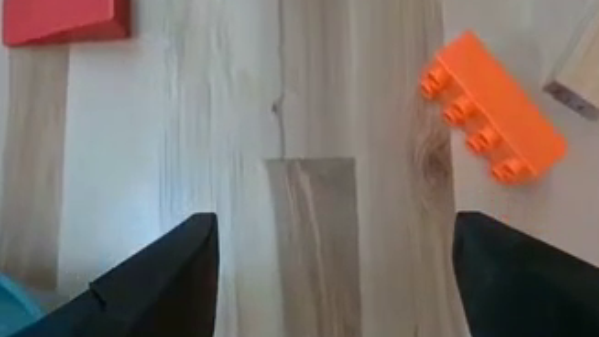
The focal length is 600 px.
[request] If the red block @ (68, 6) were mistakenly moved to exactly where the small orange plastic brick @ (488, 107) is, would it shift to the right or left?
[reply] right
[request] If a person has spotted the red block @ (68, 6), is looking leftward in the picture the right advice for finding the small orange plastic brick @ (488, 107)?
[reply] no
